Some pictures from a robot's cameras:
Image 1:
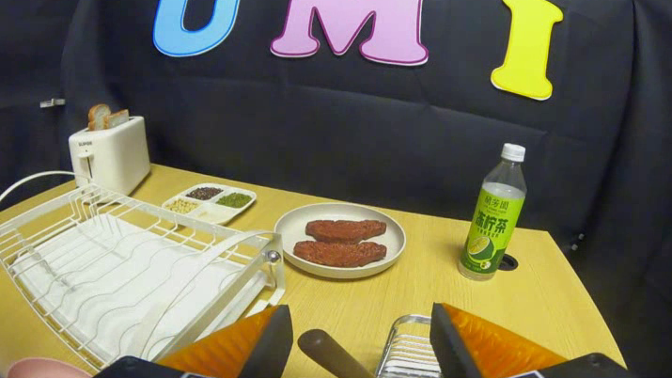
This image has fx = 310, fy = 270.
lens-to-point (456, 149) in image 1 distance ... 64.8 centimeters
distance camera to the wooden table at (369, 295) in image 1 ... 36.5 centimeters
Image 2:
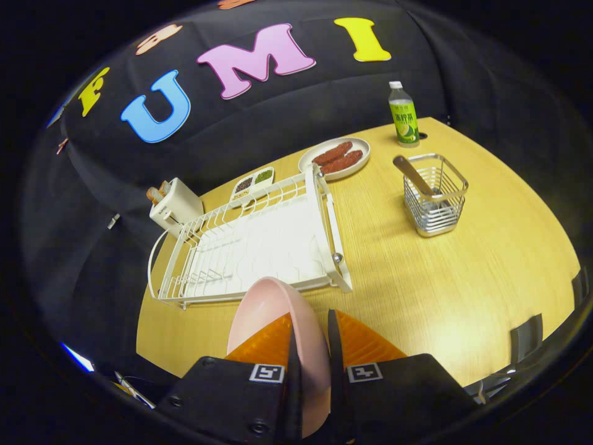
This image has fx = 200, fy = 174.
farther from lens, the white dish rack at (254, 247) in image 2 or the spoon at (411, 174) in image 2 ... the white dish rack
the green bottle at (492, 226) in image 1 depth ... 36.1 centimeters
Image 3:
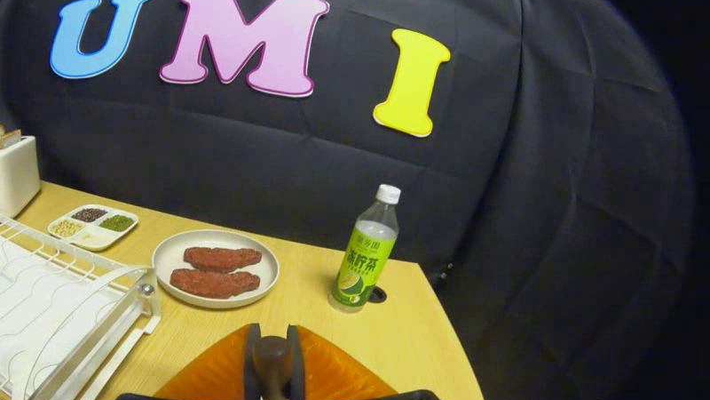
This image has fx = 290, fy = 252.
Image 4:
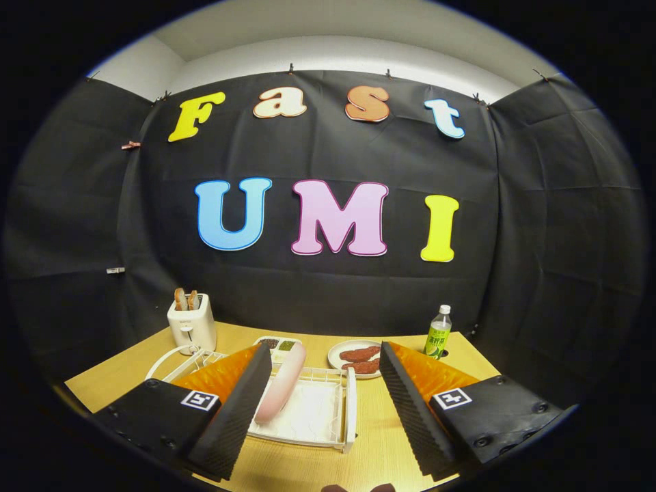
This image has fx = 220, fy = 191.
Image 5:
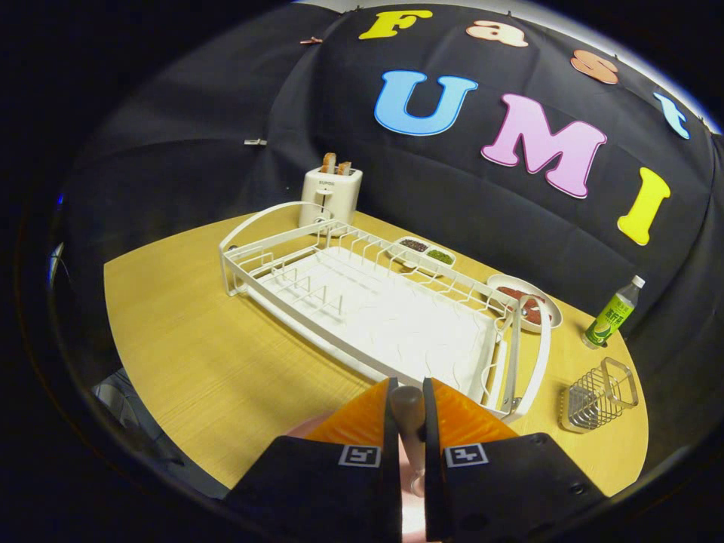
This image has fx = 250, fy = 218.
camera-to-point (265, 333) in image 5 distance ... 29.0 centimeters
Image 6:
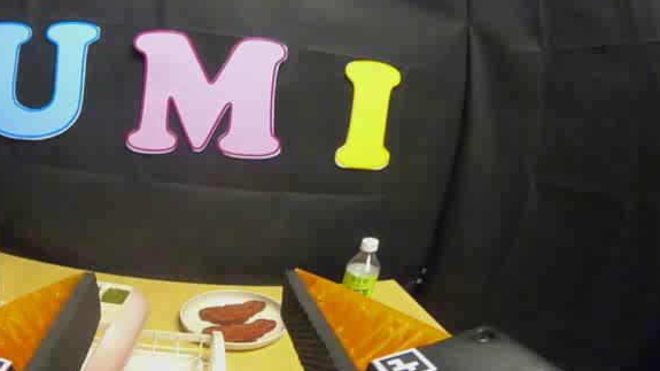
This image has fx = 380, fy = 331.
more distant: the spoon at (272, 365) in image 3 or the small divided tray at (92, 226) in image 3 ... the small divided tray
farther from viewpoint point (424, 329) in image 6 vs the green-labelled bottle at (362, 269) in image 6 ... the green-labelled bottle at (362, 269) in image 6
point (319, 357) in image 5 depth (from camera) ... 27.2 centimeters
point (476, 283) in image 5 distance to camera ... 37.2 centimeters
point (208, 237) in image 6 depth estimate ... 84.7 centimeters
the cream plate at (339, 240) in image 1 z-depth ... 47.5 centimeters
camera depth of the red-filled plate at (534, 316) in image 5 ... 41.3 centimeters
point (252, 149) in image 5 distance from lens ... 78.6 centimeters
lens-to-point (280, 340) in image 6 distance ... 62.5 centimeters
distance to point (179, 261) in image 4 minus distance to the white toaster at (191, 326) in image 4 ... 30.1 centimeters
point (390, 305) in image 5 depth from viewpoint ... 38.0 centimeters
